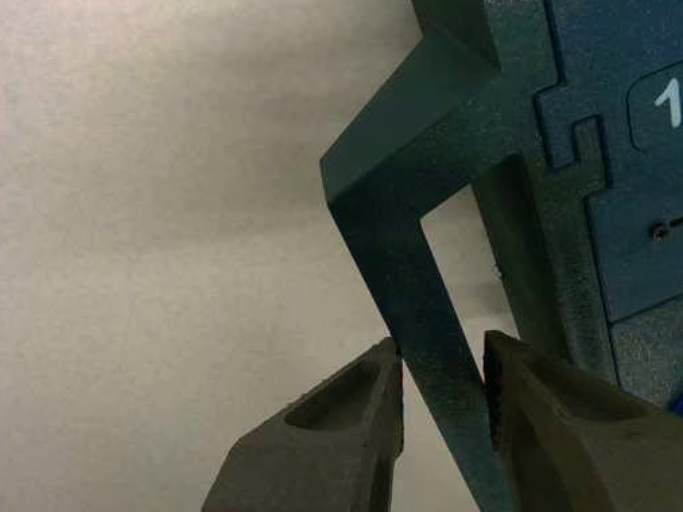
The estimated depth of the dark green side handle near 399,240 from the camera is 115 millimeters.
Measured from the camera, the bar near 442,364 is 133 millimeters away.
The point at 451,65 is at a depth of 111 millimeters.
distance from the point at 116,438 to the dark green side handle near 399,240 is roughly 194 millimeters
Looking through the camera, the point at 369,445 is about 83 millimeters away.
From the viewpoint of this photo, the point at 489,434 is 138 millimeters away.
